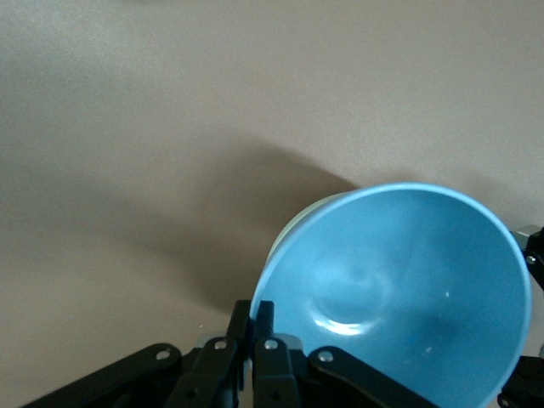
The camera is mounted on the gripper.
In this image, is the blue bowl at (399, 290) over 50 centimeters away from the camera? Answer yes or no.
no
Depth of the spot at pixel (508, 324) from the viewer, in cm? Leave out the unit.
15.6
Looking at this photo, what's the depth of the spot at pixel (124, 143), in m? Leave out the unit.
0.223
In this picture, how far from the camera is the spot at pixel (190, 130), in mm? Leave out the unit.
226
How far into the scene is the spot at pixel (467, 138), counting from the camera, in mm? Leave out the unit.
251
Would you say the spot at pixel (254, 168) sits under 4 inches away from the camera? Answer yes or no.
no
